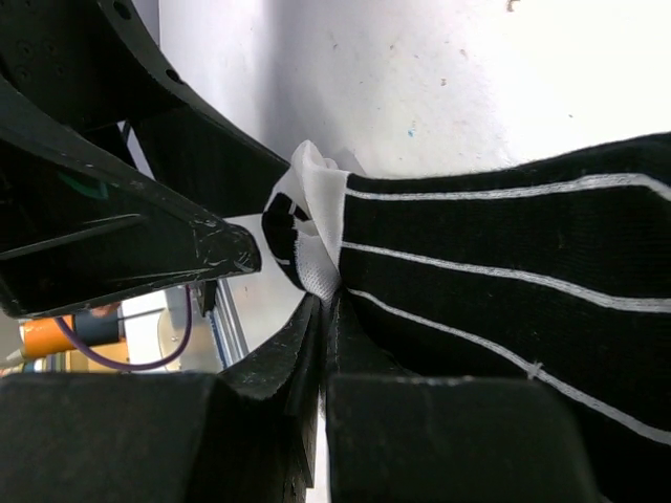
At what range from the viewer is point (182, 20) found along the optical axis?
367 mm

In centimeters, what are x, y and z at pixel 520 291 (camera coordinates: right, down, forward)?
(3.5, 0.8, 8.2)

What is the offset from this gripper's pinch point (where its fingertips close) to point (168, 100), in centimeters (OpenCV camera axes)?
(-6.6, -7.9, 1.6)

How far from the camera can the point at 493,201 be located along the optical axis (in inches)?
3.43

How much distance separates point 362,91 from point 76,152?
87 mm

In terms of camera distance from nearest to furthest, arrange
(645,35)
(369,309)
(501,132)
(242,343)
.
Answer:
(645,35) < (501,132) < (369,309) < (242,343)

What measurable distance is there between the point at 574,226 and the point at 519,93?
0.03 metres

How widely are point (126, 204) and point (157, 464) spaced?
4.48 inches

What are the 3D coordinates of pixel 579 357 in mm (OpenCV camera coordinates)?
(41, 19, 72)

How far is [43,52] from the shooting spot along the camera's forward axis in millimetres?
152

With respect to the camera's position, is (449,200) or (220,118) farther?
(220,118)

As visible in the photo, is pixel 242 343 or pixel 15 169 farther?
pixel 242 343

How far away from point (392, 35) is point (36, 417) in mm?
115

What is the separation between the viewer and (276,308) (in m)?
0.24

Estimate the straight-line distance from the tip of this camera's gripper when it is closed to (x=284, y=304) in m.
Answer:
0.08

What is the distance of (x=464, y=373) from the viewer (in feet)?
0.32

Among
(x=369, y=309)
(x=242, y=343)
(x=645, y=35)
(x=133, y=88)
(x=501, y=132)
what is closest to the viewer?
(x=645, y=35)

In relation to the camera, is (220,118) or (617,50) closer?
(617,50)

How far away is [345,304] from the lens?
127mm

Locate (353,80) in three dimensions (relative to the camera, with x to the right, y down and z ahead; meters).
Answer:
(0.003, -0.055, 0.134)

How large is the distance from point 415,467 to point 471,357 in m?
0.07

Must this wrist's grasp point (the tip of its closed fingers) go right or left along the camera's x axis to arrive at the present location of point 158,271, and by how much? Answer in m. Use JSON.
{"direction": "left", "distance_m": 0.056}

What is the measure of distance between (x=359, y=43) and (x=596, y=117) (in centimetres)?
8.1

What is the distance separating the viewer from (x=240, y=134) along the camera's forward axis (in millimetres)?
168

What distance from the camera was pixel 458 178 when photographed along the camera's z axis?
0.316 ft

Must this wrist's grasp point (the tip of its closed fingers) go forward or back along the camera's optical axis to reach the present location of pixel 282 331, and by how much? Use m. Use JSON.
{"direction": "back", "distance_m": 0.046}

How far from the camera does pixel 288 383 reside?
0.07 meters
